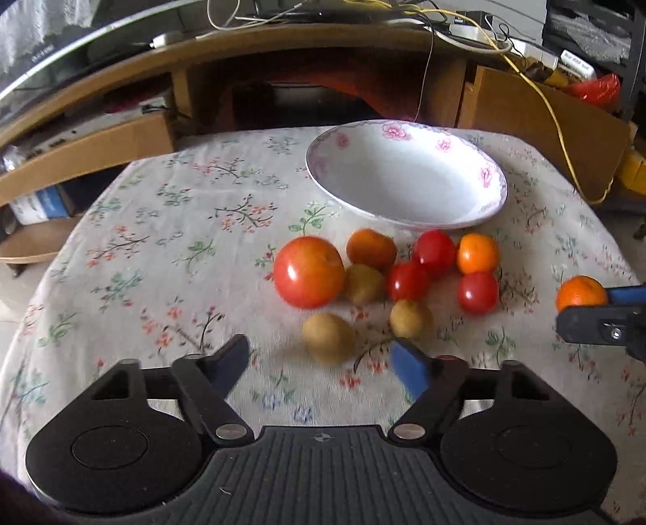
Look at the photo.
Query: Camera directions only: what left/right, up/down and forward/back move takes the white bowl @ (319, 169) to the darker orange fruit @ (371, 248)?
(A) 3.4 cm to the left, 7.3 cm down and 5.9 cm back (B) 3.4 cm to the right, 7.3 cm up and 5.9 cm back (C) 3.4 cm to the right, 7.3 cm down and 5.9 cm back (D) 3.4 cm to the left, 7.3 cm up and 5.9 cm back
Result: (C)
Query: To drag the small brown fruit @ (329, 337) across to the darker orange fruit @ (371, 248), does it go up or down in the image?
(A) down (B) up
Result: (B)
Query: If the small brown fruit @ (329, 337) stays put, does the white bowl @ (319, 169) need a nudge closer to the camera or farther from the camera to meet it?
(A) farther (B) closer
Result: (B)
